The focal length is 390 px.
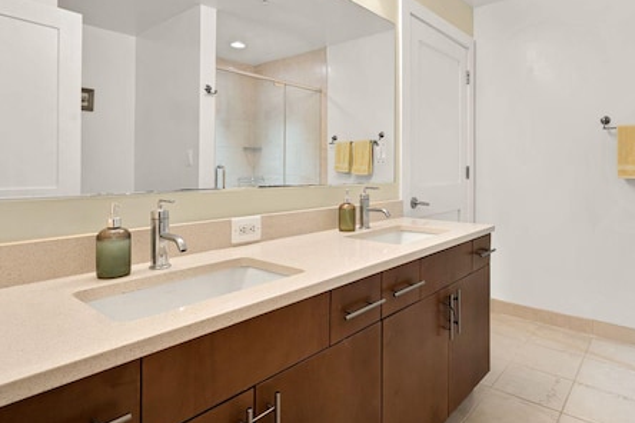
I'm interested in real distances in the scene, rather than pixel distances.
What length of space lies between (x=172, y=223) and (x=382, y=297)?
2.28 ft

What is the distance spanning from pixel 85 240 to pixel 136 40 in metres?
0.58

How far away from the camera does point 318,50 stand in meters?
1.71

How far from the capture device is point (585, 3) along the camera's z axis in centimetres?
223

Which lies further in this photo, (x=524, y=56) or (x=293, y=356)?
(x=524, y=56)

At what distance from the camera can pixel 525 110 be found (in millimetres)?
2551

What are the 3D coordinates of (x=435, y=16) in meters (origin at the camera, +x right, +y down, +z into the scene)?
(0.76, -1.26, 2.33)

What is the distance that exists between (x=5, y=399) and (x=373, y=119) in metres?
1.72

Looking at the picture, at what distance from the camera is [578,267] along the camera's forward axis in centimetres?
244

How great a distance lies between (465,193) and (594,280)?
99 centimetres

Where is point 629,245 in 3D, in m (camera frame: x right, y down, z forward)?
(1.94, 0.21, 2.22)

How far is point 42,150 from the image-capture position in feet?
3.45

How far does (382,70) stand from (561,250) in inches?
68.3

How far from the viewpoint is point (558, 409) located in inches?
68.2

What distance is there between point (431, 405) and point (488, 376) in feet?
2.64

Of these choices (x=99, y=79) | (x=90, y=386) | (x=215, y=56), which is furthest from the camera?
(x=215, y=56)

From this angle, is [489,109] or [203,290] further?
[489,109]

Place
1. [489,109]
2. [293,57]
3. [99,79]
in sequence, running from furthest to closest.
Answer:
[489,109] > [293,57] > [99,79]

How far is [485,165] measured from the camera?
2793 millimetres

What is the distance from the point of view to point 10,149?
1006 millimetres

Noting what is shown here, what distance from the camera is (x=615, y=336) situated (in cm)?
232

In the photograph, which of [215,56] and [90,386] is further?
[215,56]

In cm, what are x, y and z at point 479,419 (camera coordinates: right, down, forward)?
(71, 90, 171)
